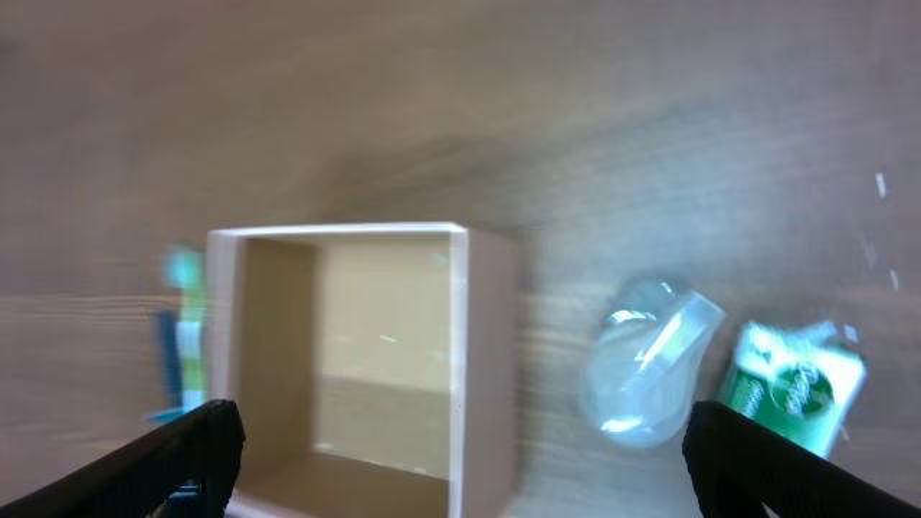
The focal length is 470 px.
Say whether the green soap pack is left of the gripper. Reply YES or NO.
NO
Along the tool's pointing axis, how far past the tip is the green soap pack? Use centimeters. Leave out the unit.
13
